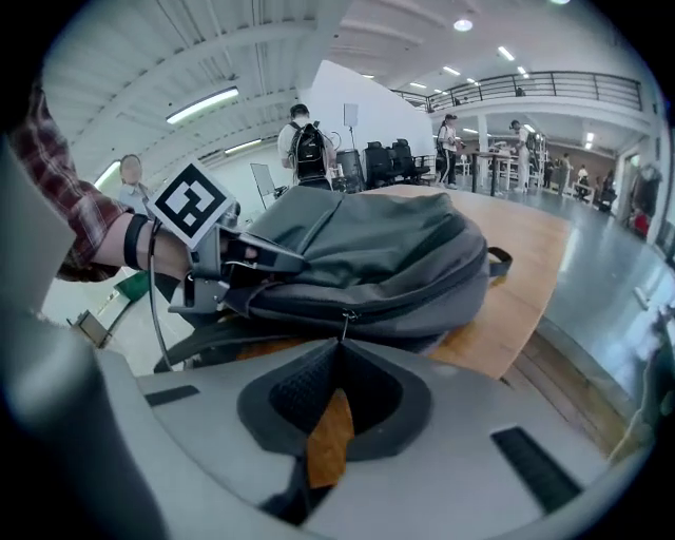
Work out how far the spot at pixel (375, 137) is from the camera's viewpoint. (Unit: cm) 326.4 centimeters.
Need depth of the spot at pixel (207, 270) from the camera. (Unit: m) Roughly 0.141 meters from the viewpoint.
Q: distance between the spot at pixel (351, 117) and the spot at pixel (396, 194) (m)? About 2.642 meters, straight-line.
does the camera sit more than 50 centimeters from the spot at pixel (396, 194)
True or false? true
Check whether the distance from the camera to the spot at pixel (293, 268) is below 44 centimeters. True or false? true
